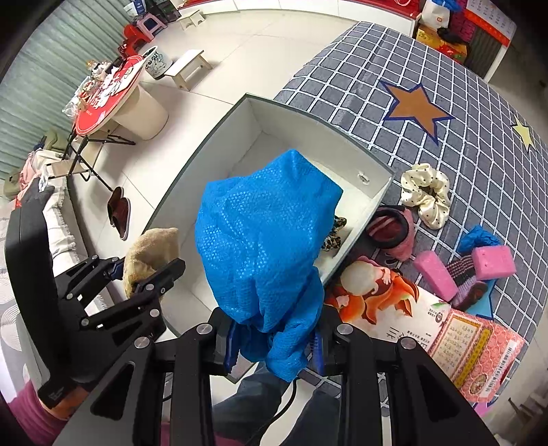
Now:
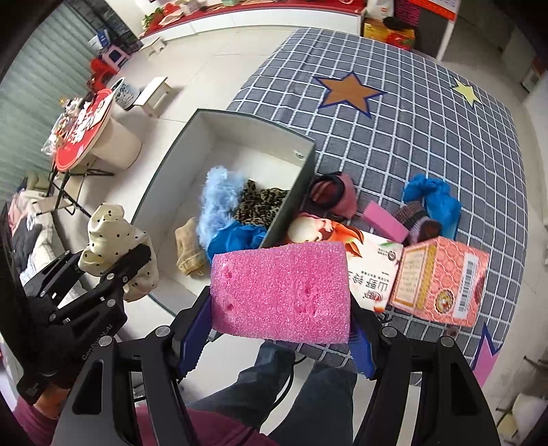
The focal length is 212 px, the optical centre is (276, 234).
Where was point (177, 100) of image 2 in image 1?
[211, 75]
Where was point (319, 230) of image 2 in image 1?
[376, 281]
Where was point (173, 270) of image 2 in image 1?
[195, 280]
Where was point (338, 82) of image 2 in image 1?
[406, 93]
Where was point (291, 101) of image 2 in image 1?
[353, 104]
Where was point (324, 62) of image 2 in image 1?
[391, 66]
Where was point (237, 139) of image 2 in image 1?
[287, 139]
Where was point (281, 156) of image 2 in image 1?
[338, 171]
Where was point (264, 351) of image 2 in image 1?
hidden
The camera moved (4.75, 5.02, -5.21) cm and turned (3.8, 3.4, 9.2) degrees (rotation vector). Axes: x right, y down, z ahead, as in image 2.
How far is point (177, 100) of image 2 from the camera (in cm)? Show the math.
Match in image 1: (211, 75)
Lens distortion: too large to triangulate
Estimated depth ≈ 118.9 cm
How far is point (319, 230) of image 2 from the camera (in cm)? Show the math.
Match in image 1: (376, 281)
Lens distortion: too large to triangulate
Estimated depth ≈ 25.3 cm
